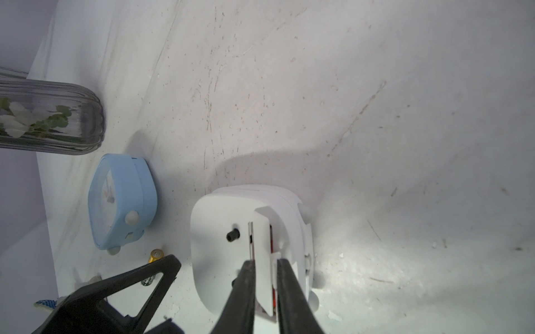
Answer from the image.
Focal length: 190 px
How far would the fingers have to move in a straight line to touch the raised battery cover near <262, 239>, in millimetres?
I estimate 22 mm.
How far would the fingers have to move in a straight line to touch the blue clock near <121, 199>, in millimetres?
Approximately 175 mm.
